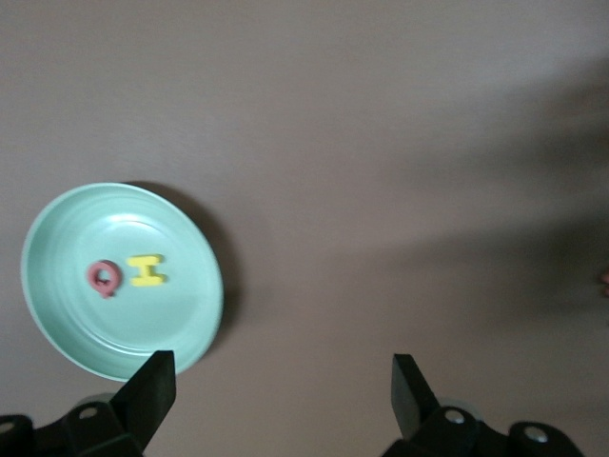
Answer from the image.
How far is the spot at pixel (142, 260) from me, looking through this camera? Measure in inches. The photo places the spot at pixel (142, 260) at a depth of 14.0 inches.
Less than 20 inches from the camera: is that where the spot at pixel (35, 204) is? Yes.
The spot at pixel (356, 43) is less than 18 inches from camera, true? Yes.
How far away from the viewer does the spot at pixel (75, 400) sit? Measure in inches. Relative to the camera, the spot at pixel (75, 400) sits at a depth of 16.2 inches.
What's the distance from my viewpoint to the spot at pixel (97, 414)? Measure in inches. Relative to the camera, the spot at pixel (97, 414) sits at a depth of 4.0 inches.
Estimate how far from the lens the spot at pixel (500, 271) is. Measure in inches. The photo places the spot at pixel (500, 271) at a depth of 13.6 inches.
Tell me how far into the scene the spot at pixel (432, 63) sits, measured from the camera. Measure in inches. From where the picture was taken, the spot at pixel (432, 63) is about 12.4 inches away.
Next, the distance between the spot at pixel (500, 271) and the spot at pixel (35, 204). Measure in inches. distance from the spot at pixel (500, 271) to the spot at pixel (35, 204) is roughly 18.2 inches
